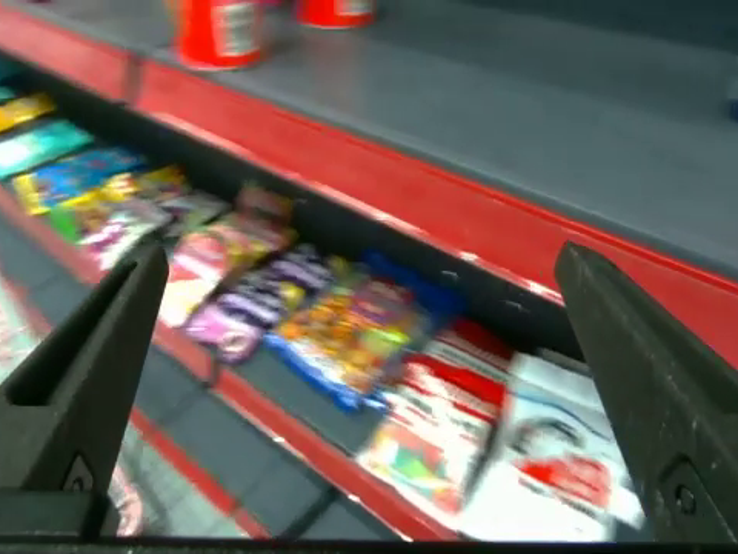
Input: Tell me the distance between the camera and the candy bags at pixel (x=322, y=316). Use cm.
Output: 71.5cm.
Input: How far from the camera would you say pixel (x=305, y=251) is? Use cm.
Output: 84.2cm.
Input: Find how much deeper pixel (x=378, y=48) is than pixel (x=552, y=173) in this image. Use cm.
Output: 14.2cm.
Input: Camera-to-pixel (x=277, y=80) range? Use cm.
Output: 36.1cm.
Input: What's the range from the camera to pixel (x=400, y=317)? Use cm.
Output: 71.8cm.
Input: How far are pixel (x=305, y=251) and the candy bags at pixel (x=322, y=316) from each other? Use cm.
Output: 16.5cm.
